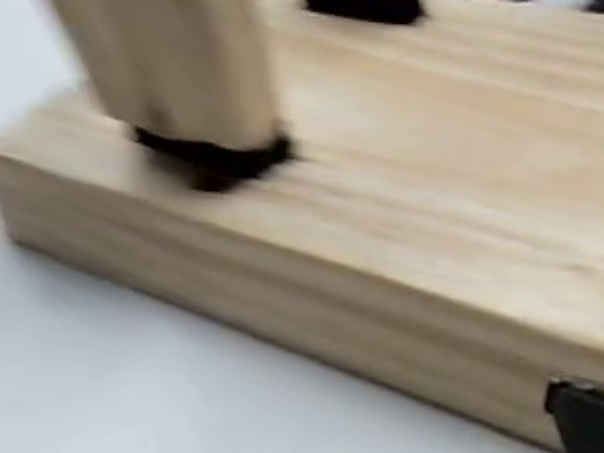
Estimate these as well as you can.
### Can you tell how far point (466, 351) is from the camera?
about 11.9 centimeters

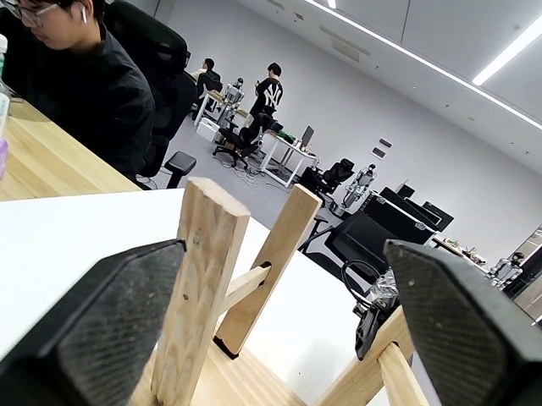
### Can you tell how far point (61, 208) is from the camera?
about 40.3 centimeters

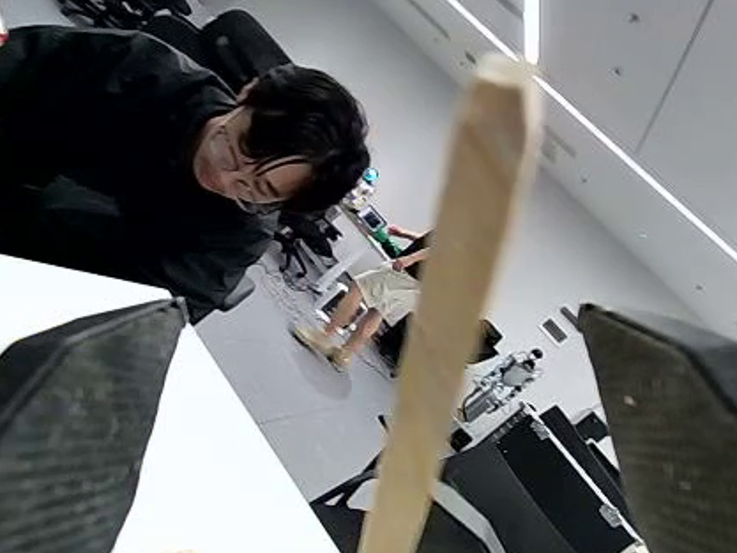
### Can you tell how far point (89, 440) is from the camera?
about 6.5 centimeters

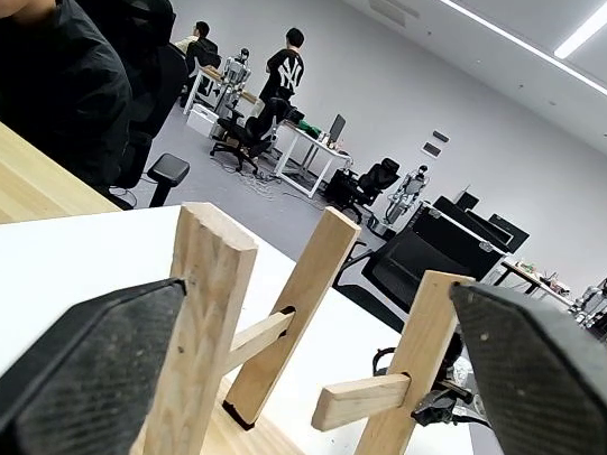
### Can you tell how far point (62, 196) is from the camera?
about 58.6 centimeters

